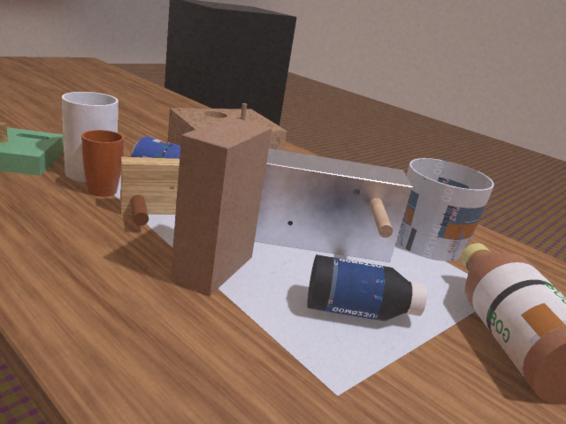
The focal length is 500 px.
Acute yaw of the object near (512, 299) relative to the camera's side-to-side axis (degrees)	84
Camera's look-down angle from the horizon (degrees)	25
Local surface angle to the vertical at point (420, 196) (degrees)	2
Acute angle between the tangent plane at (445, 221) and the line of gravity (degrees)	3
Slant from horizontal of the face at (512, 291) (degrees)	45
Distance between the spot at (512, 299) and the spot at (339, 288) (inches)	5.8
